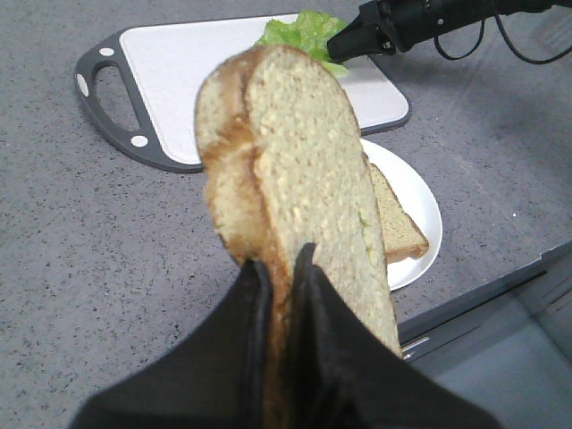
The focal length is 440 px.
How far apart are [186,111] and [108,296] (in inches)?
8.38

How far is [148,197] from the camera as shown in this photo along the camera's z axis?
15.54 inches

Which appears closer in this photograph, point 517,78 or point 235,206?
point 235,206

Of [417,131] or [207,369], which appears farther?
[417,131]

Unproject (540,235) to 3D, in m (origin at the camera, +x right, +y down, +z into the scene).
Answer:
(0.254, 0.041, 0.443)

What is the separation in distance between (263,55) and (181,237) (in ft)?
0.872

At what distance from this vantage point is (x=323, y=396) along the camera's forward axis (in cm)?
7.4

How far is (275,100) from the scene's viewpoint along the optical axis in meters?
0.134

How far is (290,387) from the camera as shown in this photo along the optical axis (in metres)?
0.103

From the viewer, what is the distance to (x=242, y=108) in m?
0.121

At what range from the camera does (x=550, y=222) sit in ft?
1.498

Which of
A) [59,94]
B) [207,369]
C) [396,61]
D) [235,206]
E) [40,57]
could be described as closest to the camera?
[207,369]

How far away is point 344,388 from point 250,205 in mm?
60

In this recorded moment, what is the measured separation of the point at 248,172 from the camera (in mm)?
118

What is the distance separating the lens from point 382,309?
172 mm

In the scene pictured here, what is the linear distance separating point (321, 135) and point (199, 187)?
27.4cm

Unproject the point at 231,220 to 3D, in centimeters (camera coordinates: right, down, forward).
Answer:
(-1.5, 0.7, 11.9)

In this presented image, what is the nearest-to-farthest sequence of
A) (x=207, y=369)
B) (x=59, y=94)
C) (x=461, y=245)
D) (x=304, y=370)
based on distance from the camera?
(x=207, y=369) < (x=304, y=370) < (x=461, y=245) < (x=59, y=94)

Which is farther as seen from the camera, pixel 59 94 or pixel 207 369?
pixel 59 94

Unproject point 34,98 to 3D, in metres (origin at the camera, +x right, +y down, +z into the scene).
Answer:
(-0.255, -0.097, 0.446)

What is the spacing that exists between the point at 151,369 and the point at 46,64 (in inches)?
19.91

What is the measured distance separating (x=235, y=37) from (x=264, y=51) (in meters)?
0.457

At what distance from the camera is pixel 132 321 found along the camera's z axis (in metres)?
0.324
